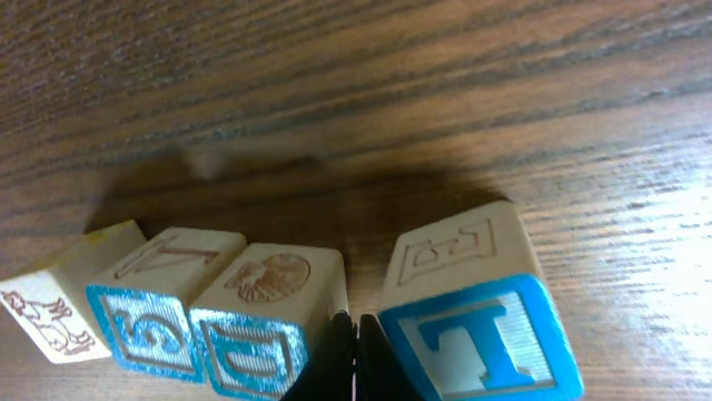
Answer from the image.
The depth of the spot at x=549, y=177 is 83 millimetres.
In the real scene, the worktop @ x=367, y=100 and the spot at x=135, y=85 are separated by 68 millimetres, point to point.
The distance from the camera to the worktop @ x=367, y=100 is 87 millimetres.
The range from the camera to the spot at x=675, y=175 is 76 millimetres.
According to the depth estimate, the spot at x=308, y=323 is 77 millimetres from the camera.
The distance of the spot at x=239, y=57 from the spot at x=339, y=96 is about 28 millimetres.
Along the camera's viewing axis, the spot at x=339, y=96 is 88 millimetres out.
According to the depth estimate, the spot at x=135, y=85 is 102 millimetres from the camera.
